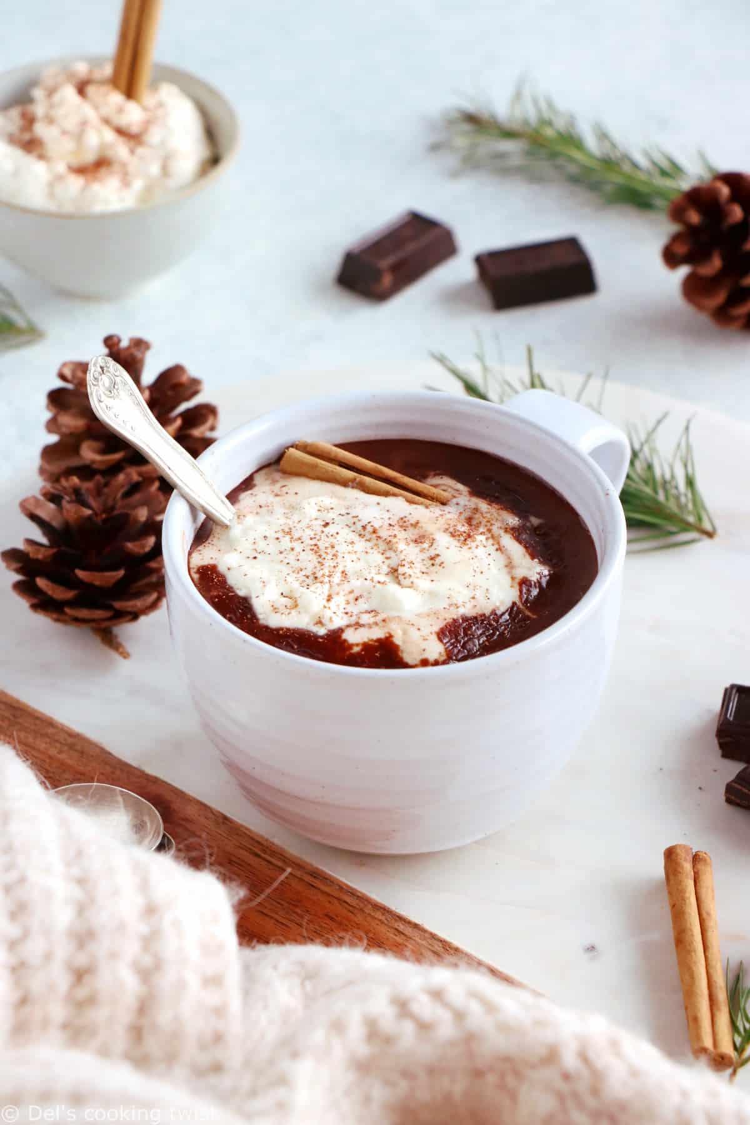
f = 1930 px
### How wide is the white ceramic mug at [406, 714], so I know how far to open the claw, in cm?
10.4

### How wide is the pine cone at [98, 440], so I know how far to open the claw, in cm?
4.6

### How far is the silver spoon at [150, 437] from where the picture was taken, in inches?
17.5

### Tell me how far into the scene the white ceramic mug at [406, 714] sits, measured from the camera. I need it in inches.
15.9

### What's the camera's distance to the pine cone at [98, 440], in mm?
532

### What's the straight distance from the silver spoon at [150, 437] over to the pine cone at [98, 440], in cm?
9.2

